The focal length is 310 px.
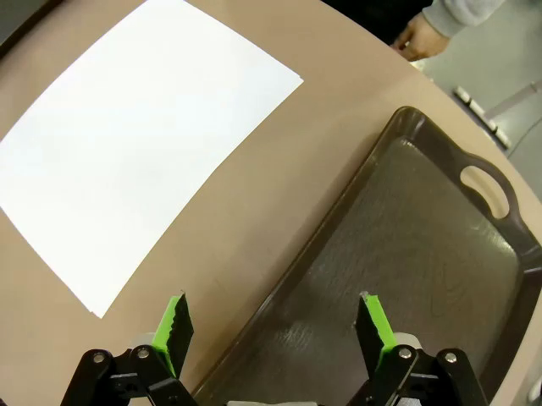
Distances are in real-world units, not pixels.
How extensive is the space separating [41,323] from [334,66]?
15.36 inches

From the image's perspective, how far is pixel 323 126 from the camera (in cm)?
28.2

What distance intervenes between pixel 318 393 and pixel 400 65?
1.188 feet

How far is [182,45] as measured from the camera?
0.910 ft

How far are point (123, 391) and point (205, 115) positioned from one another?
9.32 inches

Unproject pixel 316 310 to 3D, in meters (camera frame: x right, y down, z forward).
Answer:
(0.037, 0.083, 0.246)

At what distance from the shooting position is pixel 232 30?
28.9cm

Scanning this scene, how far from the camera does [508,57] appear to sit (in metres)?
1.650

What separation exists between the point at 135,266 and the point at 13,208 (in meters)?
0.148

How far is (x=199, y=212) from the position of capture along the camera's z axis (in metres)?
0.251

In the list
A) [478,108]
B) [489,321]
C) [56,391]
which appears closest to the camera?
[56,391]

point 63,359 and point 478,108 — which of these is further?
point 478,108

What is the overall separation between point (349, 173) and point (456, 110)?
183 millimetres

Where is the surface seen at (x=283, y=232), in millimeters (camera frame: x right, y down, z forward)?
(9, 17, 258)

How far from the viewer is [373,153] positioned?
0.253 meters

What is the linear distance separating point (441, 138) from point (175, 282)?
0.289m

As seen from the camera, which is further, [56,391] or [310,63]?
[310,63]

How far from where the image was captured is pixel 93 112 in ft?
0.825

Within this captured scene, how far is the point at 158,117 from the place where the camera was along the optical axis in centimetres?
26.0

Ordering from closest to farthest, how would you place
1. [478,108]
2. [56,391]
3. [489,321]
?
[56,391]
[489,321]
[478,108]

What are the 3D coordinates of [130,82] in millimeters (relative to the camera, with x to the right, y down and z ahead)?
(-140, -128, 262)

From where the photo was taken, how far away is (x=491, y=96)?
1501 mm

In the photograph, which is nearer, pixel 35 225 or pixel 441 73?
pixel 35 225
